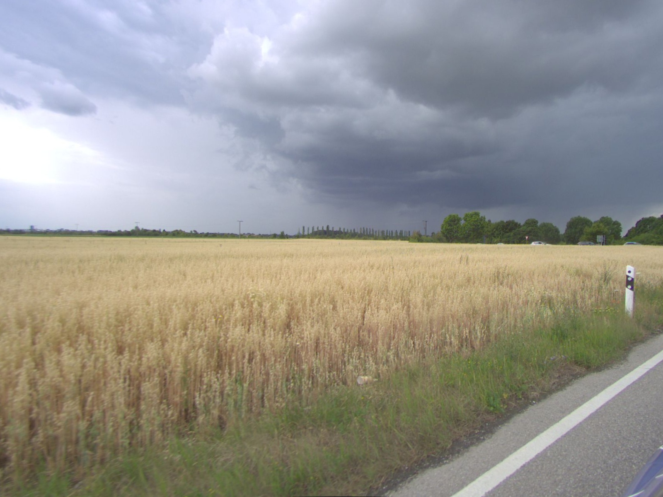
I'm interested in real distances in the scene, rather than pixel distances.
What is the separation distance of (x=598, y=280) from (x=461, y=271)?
5.63 metres

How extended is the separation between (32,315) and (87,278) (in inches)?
104

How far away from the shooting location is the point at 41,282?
18.2 ft

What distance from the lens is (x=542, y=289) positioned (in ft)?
27.2

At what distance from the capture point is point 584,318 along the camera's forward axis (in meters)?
6.96

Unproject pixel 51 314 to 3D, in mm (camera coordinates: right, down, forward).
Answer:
(-2520, 570, 3780)

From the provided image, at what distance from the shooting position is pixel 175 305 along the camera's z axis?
4.68 m

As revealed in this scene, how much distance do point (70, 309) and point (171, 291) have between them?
1.02 metres

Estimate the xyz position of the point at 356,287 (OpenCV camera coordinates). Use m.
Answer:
(0.39, 0.59, 6.49)

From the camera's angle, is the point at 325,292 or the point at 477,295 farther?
the point at 477,295

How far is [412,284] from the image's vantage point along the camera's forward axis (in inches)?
283

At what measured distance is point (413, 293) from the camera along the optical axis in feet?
20.4

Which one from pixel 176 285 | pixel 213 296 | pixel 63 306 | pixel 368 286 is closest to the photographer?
pixel 63 306

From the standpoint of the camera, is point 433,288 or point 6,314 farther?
point 433,288

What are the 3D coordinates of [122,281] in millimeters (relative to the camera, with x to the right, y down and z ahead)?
(-3005, 451, 6012)

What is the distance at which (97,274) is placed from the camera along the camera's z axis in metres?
6.85

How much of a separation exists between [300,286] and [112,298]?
226 cm

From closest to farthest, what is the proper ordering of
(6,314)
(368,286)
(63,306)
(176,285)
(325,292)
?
(6,314)
(63,306)
(176,285)
(325,292)
(368,286)

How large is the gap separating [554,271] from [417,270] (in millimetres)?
5061

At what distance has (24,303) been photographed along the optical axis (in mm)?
3967

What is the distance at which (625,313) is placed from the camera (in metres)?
7.73

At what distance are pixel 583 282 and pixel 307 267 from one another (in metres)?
7.04
